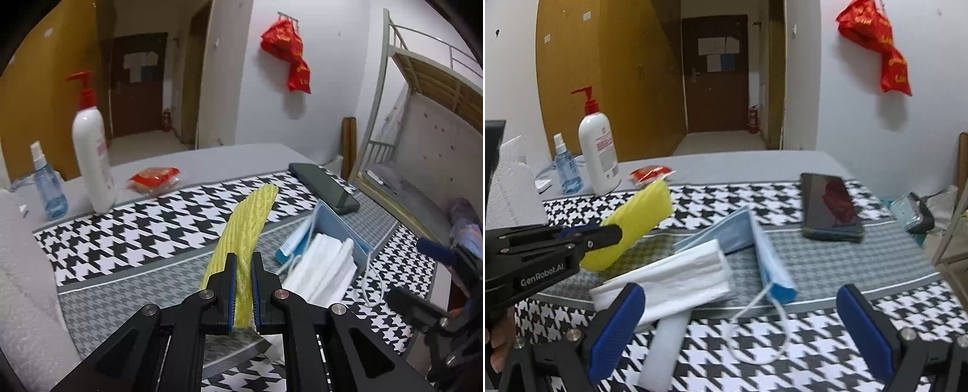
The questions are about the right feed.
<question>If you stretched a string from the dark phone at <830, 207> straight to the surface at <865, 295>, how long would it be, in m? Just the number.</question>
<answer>0.137</answer>
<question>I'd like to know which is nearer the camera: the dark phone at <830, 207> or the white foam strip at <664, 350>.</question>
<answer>white foam strip</answer>
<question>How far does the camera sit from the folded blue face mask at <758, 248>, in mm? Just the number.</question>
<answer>190</answer>
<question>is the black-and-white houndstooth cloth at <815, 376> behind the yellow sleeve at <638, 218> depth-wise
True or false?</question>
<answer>False</answer>
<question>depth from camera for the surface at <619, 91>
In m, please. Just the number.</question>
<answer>1.431</answer>
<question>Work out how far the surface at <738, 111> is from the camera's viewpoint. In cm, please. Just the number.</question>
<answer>369.9</answer>
